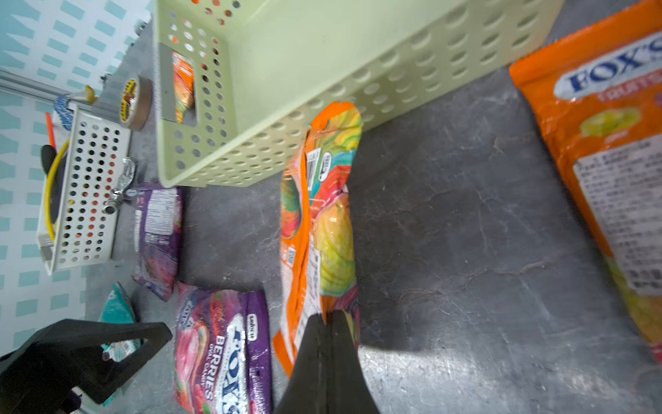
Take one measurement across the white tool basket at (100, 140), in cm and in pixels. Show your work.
Real size ≈ 27.1 cm
Edges: (70, 268), (94, 116)
Size in the image = √((94 - 70)² + (268 - 116)²) = 154 px
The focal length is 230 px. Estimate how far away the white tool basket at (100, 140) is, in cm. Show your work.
Depth = focal length · real size / size in the image = 230 · 27.1 / 154 = 40.5 cm
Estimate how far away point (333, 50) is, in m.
0.21
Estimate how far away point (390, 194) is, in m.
0.18
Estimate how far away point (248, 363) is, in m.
0.23
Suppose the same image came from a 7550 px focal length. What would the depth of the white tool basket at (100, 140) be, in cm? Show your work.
Depth = focal length · real size / size in the image = 7550 · 27.1 / 154 = 1328.6 cm
